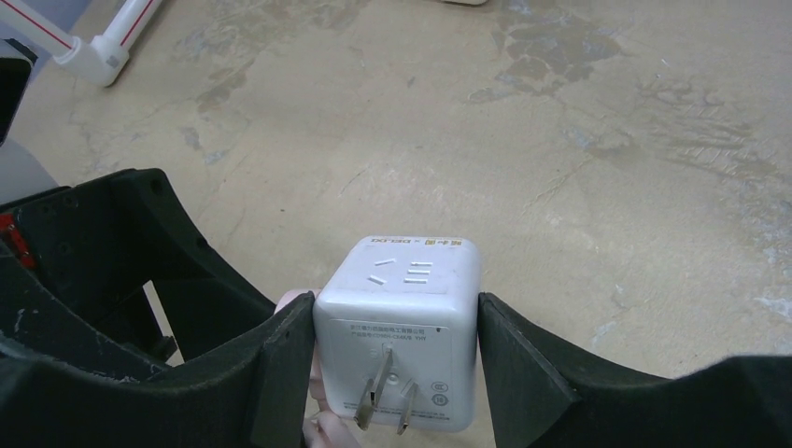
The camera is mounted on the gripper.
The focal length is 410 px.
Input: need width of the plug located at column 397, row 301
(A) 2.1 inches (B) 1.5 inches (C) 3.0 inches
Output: (A)
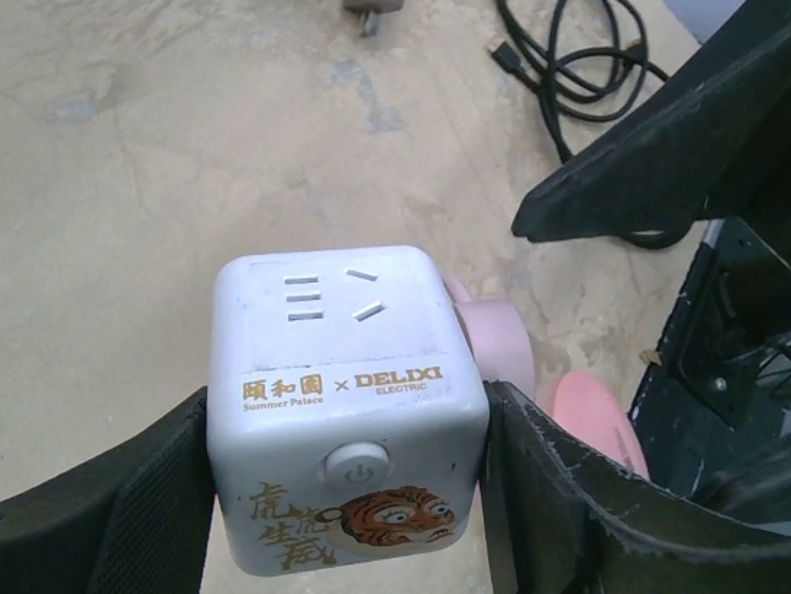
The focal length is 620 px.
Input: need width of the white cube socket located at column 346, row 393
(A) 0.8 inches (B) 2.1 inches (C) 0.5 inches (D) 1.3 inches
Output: (B)
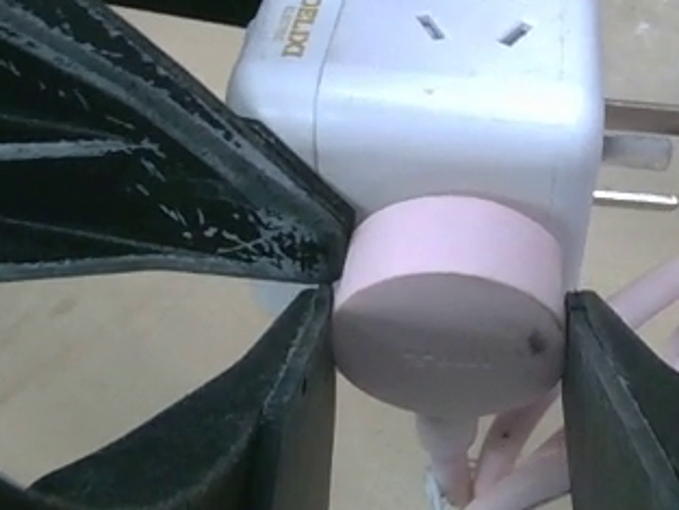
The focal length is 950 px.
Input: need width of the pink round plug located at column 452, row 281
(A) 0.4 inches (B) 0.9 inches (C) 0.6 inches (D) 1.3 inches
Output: (D)
